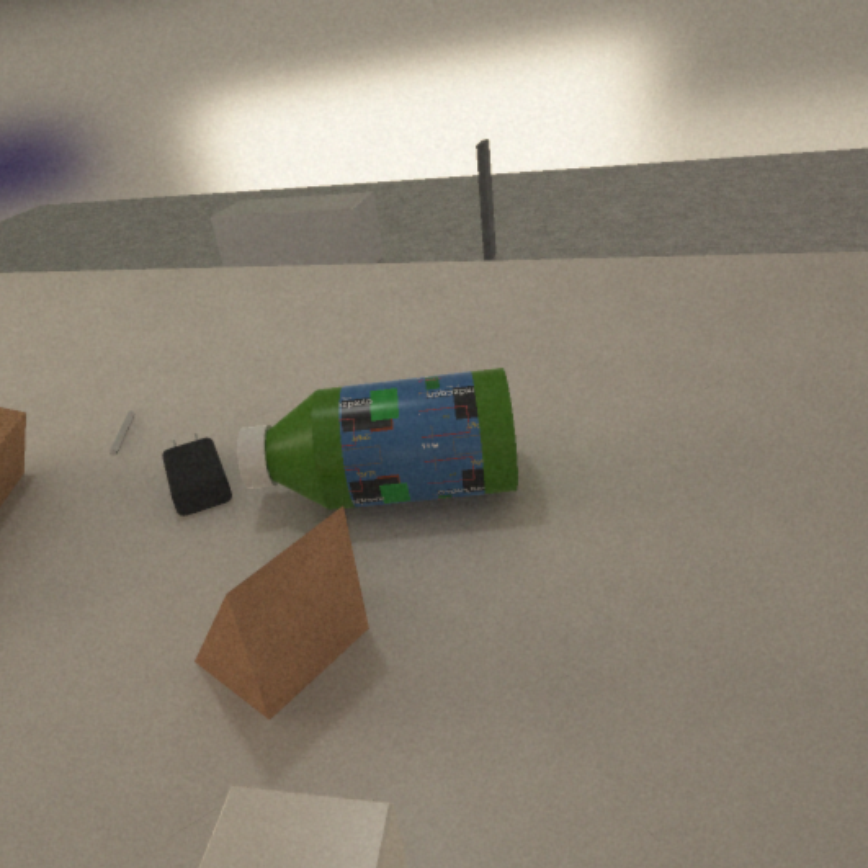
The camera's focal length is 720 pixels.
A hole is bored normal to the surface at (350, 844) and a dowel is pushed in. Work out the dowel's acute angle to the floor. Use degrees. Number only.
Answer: 90
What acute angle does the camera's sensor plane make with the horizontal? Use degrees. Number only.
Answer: 59
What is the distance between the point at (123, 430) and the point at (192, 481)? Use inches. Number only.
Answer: 4
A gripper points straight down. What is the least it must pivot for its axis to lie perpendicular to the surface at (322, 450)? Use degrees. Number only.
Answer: 60
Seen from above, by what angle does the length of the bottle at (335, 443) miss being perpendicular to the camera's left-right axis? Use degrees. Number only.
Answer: 89
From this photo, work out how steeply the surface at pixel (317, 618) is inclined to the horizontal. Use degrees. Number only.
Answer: 90
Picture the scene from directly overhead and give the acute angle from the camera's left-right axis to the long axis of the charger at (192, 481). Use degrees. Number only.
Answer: 65
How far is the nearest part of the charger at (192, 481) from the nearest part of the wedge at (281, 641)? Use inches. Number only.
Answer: 3
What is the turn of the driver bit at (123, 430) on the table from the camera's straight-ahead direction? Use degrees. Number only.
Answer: 4
